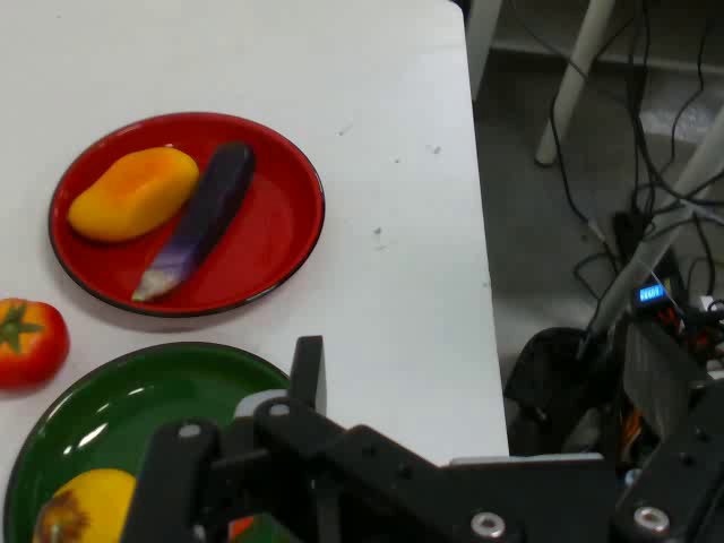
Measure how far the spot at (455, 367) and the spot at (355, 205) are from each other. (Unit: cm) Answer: 19.5 cm
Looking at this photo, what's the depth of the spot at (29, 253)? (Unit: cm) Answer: 60.7 cm
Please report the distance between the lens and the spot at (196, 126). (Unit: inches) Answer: 27.0 in
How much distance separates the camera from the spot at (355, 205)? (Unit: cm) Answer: 67.6 cm
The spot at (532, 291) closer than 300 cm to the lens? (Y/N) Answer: Y
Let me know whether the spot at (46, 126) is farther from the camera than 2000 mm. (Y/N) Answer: N
